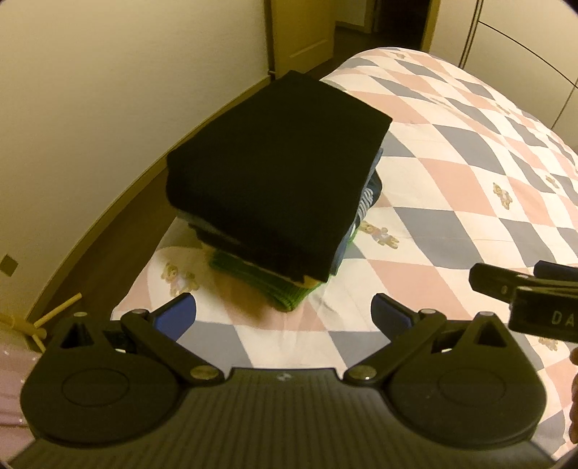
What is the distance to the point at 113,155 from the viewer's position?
3.484 ft

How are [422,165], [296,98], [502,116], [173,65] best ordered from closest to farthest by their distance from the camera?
[296,98] < [422,165] < [502,116] < [173,65]

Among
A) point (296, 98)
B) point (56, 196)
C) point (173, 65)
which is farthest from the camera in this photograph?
point (173, 65)

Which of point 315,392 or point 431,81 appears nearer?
point 315,392

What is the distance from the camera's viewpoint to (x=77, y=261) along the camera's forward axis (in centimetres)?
108.5

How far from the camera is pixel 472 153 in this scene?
0.53 m

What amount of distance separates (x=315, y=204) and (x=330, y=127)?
12.8 cm

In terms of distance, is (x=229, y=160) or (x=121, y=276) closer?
(x=229, y=160)

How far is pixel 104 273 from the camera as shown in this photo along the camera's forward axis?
1.07m

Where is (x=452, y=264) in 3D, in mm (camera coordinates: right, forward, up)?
(328, 449, -67)

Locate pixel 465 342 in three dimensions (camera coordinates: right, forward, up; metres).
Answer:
(0.055, 0.063, -0.034)

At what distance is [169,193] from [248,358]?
250mm

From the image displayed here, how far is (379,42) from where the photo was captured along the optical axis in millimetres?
2377

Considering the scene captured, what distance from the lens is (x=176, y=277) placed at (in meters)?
0.43

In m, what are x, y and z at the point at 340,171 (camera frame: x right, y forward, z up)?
(0.063, 0.296, 0.067)

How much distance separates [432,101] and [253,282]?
72.9cm

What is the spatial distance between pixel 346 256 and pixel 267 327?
0.578 feet

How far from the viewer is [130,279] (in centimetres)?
105.9

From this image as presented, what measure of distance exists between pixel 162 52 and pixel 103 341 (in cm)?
136.9

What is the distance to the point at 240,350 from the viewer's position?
35.6cm

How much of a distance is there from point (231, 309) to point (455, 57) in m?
2.20

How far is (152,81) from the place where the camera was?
102.8 centimetres
